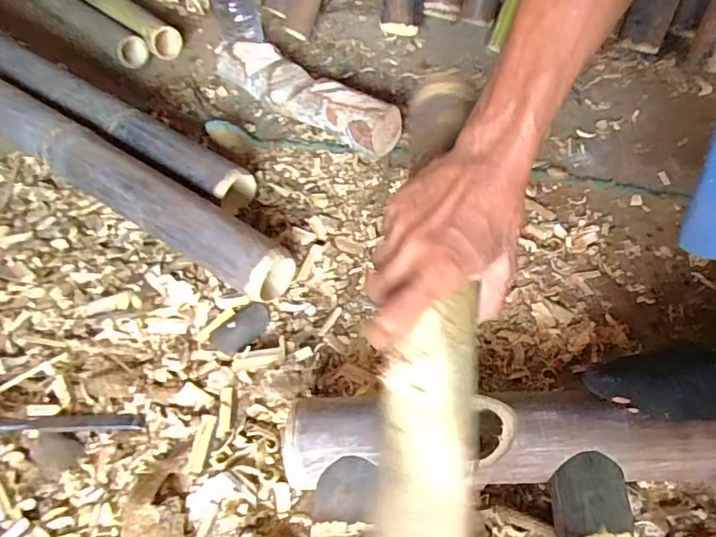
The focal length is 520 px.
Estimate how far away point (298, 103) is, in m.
0.75
